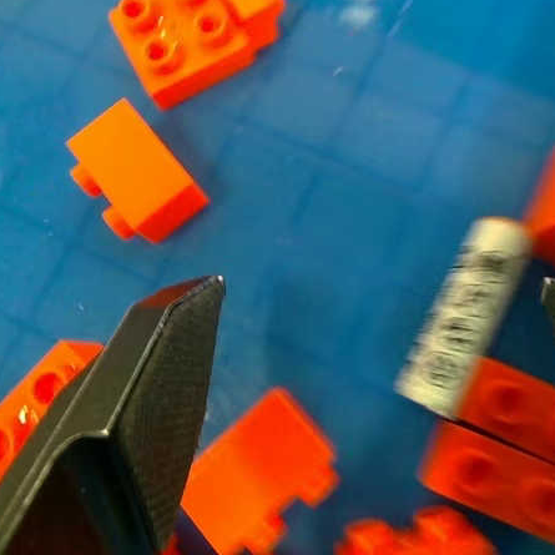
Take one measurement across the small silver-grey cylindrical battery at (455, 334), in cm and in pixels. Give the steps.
Actual size ≈ 4.8 cm
Endpoints: (422, 406), (511, 219)
Size in the image = √((511 − 422)² + (406 − 219)²) = 207 px
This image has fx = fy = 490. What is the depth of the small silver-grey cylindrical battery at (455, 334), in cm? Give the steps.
Distance = focal length × actual size ÷ size in the image = 490 × 4.8 ÷ 207 = 11.4 cm
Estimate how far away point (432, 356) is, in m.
0.112
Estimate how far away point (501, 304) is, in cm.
11.4
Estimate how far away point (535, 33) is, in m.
0.142
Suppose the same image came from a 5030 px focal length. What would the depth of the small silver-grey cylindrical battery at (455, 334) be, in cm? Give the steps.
Distance = focal length × actual size ÷ size in the image = 5030 × 4.8 ÷ 207 = 116.6 cm
